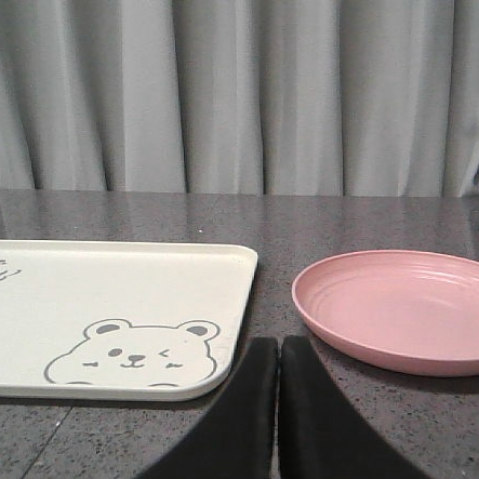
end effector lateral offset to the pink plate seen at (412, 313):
0.11 metres to the right.
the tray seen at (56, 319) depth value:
0.43 metres.
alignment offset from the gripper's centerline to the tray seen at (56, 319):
0.18 metres to the left and 0.14 metres down.
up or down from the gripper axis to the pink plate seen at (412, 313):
Down.
